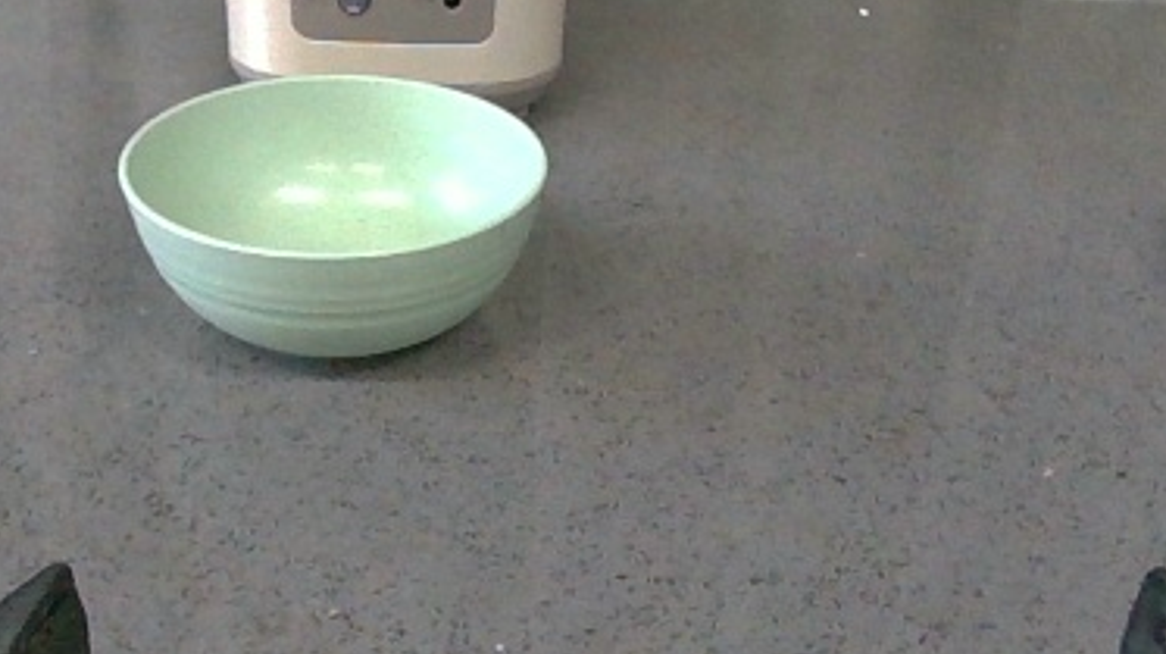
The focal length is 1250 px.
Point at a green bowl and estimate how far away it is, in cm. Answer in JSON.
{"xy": [329, 214], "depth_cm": 46.0}
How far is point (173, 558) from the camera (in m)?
0.325
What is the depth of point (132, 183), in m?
0.388
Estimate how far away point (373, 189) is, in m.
0.464
